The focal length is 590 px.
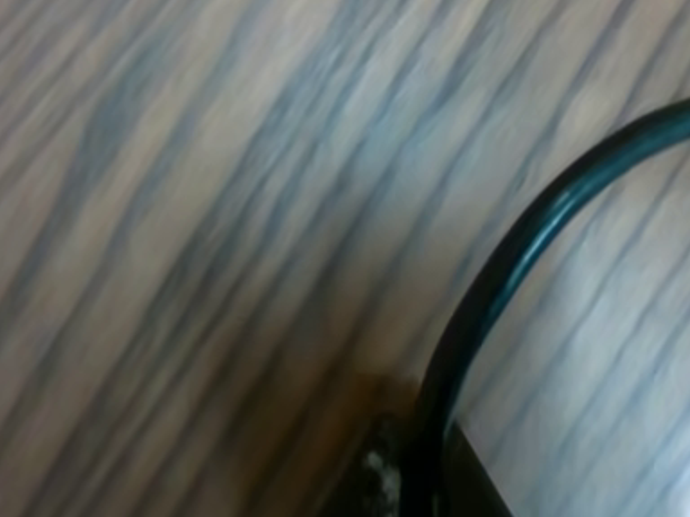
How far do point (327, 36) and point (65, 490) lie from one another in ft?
0.294

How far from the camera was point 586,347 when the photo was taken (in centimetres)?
9.7

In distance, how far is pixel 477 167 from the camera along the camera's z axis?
9.9 centimetres

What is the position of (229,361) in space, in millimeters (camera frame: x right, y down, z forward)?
(-19, 17, 104)

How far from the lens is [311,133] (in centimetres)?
10.2

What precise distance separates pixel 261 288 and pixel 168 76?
1.57 inches

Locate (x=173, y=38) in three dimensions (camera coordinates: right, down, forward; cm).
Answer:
(-2.9, -3.8, 10.4)

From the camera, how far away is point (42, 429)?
107mm

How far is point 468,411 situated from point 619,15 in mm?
74

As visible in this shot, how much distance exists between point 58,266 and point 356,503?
7.0cm

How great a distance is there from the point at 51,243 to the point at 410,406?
6.7cm

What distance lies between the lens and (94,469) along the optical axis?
106 mm

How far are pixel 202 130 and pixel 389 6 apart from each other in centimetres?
3.9

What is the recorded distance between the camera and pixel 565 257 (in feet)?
0.319

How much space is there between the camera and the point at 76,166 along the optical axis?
0.106m

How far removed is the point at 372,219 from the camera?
0.101 metres

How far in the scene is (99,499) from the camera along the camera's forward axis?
0.106 m

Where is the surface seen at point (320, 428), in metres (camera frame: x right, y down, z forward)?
(-0.004, 0.029, 0.102)
